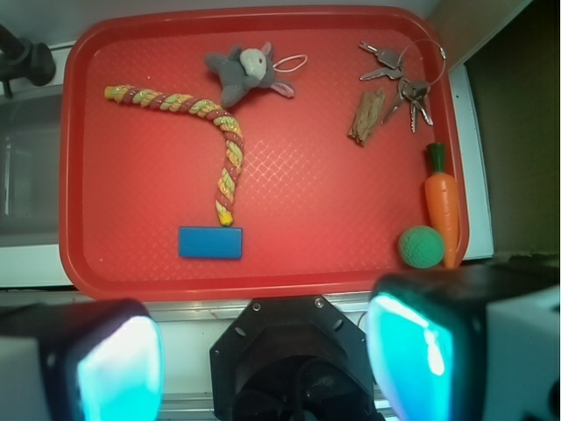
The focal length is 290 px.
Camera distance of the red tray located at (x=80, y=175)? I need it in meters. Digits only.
0.297
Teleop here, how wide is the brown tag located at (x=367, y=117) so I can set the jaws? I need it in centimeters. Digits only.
2.3
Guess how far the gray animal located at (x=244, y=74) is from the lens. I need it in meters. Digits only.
0.286
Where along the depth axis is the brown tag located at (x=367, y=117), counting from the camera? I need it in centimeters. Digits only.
28.9
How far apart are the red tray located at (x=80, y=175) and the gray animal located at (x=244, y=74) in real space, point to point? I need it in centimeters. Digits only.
20.1
